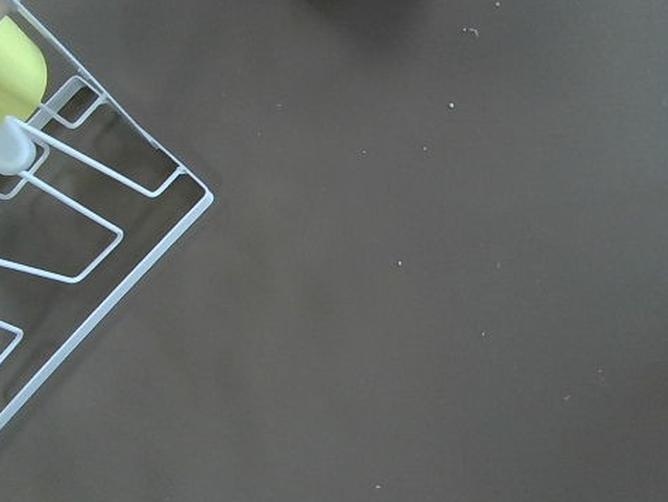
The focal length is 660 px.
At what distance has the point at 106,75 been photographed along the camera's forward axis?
457 millimetres

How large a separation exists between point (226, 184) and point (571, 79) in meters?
0.236

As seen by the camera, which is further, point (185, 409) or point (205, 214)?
point (205, 214)

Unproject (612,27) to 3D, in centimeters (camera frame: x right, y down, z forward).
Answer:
(18.5, -14.9, 43.5)

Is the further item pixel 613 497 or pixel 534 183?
pixel 534 183

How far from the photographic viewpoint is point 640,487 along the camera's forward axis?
0.374m

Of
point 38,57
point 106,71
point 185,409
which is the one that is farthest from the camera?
point 106,71

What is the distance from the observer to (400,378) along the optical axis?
0.397 metres

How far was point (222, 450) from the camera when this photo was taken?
1.300 feet

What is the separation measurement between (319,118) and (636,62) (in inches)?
8.29

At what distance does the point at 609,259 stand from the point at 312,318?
18.6cm

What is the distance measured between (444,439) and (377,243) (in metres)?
0.124

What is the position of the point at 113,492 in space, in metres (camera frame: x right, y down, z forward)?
(-0.132, 0.145, 0.396)

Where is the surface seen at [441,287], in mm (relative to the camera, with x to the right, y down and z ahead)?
(66, 23, 407)

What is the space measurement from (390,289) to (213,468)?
151mm

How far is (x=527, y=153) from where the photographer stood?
42.1 centimetres

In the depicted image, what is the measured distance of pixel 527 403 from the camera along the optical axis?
388 millimetres

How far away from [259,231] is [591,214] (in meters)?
0.209

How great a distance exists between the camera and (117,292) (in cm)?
41.9

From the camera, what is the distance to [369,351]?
1.319 feet

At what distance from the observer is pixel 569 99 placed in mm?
427

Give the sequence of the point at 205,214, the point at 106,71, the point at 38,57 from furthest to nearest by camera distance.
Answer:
the point at 106,71, the point at 205,214, the point at 38,57

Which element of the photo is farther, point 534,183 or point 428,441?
point 534,183
